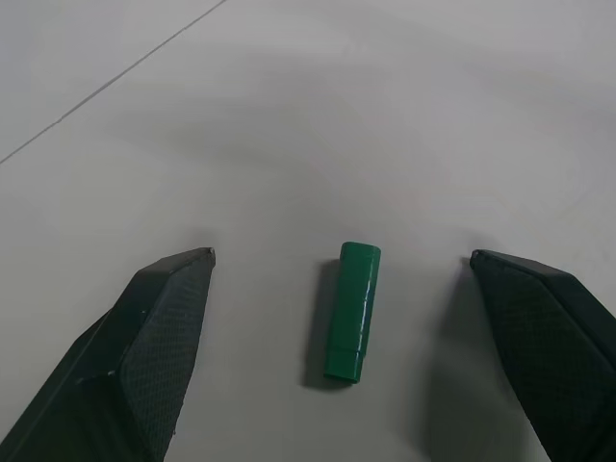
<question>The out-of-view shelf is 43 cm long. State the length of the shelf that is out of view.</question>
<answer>43 cm</answer>
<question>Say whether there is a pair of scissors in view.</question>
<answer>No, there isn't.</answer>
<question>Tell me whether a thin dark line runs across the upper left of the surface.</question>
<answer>Yes, it does.</answer>
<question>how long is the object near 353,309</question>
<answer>3.2 cm</answer>
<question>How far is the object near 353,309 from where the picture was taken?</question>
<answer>8.7 cm</answer>
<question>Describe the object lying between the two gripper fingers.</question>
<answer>It is a small green cylinder-like piece with a narrow band near one end.</answer>
